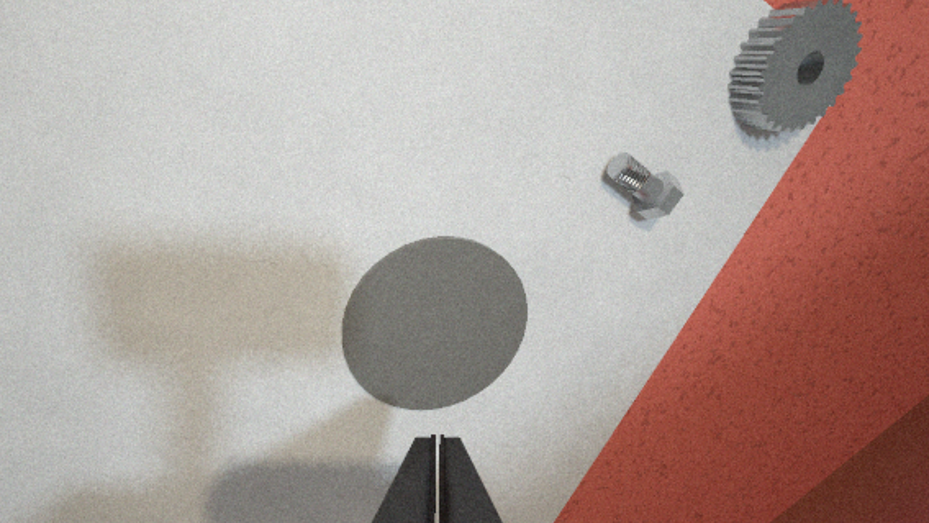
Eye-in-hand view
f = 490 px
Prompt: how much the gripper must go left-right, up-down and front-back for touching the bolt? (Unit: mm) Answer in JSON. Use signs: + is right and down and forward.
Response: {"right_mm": 92, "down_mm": -70, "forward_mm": 107}

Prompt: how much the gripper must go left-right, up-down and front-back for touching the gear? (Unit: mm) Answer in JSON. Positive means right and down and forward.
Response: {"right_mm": 141, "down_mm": -122, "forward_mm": 110}

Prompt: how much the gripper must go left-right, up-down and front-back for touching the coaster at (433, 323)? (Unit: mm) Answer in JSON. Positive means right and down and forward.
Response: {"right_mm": -2, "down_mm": -6, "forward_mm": 102}

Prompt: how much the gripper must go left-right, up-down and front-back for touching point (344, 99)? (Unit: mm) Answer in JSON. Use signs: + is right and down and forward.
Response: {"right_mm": -36, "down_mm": -102, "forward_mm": 78}

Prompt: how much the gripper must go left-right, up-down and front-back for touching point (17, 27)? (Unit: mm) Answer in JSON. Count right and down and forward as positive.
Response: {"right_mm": -132, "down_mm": -119, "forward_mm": 45}

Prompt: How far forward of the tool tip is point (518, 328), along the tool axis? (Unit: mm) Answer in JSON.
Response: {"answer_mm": 117}

